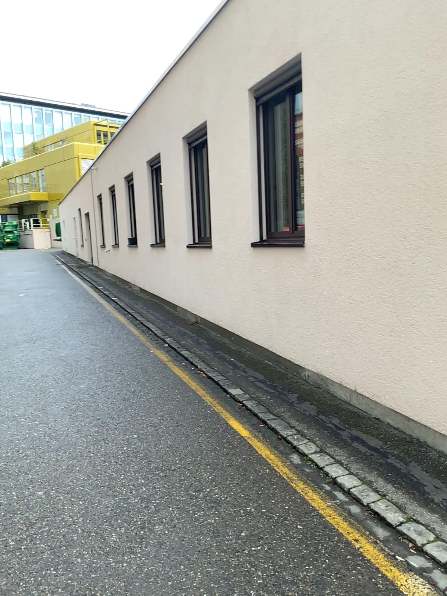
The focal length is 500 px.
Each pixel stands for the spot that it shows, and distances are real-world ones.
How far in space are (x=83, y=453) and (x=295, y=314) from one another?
245 centimetres

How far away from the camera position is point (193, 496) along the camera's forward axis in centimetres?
291

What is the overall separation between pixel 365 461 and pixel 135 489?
150 centimetres

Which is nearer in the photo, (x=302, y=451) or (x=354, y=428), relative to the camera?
(x=302, y=451)

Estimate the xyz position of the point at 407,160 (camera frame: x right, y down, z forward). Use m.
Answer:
(1.24, -0.88, 3.32)

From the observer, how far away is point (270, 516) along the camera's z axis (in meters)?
2.70

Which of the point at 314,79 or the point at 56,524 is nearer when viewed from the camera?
the point at 56,524

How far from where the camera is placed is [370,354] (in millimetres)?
3926

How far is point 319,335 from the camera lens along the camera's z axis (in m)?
4.59

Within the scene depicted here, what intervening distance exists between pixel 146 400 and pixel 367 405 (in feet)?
6.33

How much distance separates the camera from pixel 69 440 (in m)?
3.62

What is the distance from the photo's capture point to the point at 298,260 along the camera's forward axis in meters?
4.86

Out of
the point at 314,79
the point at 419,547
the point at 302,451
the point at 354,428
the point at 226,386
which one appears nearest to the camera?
the point at 419,547

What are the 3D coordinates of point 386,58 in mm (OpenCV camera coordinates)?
(1138, -1619, 3438)

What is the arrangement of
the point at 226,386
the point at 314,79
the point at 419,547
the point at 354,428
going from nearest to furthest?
1. the point at 419,547
2. the point at 354,428
3. the point at 314,79
4. the point at 226,386

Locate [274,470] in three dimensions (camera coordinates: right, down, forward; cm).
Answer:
(34, 117, 324)

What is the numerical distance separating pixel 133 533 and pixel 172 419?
60.6 inches

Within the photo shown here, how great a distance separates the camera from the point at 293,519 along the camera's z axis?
106 inches

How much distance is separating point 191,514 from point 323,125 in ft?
10.6

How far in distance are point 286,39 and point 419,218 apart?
2700mm

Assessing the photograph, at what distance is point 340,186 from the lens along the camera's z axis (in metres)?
4.09

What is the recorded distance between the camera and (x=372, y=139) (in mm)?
3641

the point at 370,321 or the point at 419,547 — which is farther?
the point at 370,321
